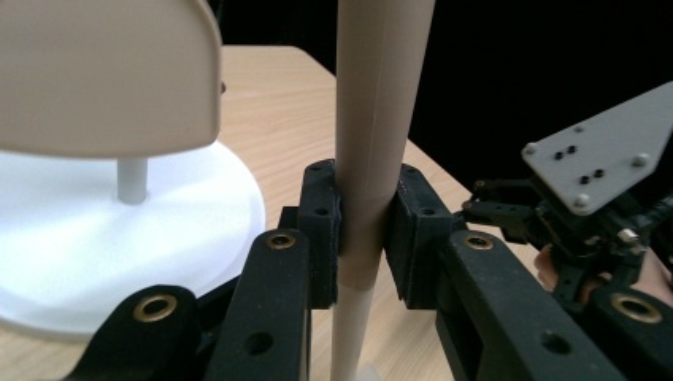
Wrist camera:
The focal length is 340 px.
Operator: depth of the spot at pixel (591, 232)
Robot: ~19.8 cm
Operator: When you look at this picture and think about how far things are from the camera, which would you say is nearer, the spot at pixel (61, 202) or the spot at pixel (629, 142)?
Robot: the spot at pixel (629, 142)
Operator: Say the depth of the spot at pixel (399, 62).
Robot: ~6.8 cm
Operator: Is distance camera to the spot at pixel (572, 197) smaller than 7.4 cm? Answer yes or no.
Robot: no
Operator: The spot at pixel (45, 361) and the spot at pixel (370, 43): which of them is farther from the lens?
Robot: the spot at pixel (45, 361)
